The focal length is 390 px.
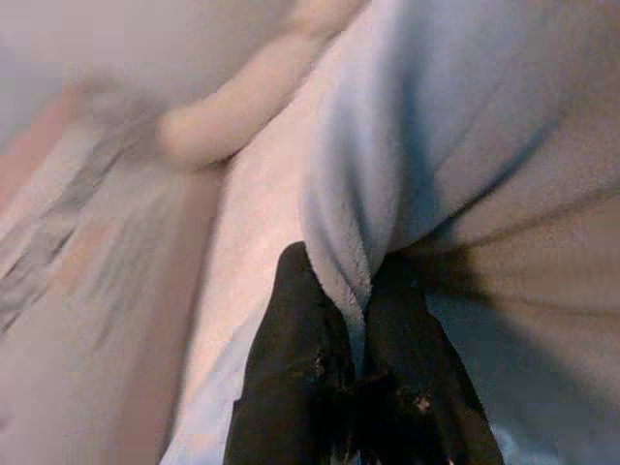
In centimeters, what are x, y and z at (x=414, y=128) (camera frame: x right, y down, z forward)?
(1.8, -1.7, 6.6)

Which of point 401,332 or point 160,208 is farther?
point 160,208

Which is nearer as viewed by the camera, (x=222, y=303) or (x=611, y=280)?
(x=611, y=280)

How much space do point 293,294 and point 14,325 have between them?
0.704 metres

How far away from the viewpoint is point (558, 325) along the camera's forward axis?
0.079 m

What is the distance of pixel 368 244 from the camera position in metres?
0.066

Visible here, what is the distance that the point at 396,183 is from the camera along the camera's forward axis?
6.6 cm

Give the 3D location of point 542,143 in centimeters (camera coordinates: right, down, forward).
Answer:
(4.1, -1.5, 6.8)

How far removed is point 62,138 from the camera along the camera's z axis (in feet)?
2.915

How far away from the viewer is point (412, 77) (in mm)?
65

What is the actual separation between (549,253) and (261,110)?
2.983 ft

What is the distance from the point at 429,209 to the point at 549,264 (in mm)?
27

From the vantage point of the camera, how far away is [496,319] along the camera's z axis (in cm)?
8.5

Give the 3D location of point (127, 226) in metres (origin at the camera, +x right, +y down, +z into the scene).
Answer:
(-0.374, -0.005, 0.801)

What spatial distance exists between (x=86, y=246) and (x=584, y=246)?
81.0 centimetres

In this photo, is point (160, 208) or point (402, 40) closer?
point (402, 40)

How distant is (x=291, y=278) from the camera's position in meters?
0.074

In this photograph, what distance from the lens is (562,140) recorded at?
0.220ft

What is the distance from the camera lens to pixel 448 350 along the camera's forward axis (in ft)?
0.205

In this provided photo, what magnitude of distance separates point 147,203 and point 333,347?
0.883 metres

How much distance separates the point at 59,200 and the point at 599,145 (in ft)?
2.972
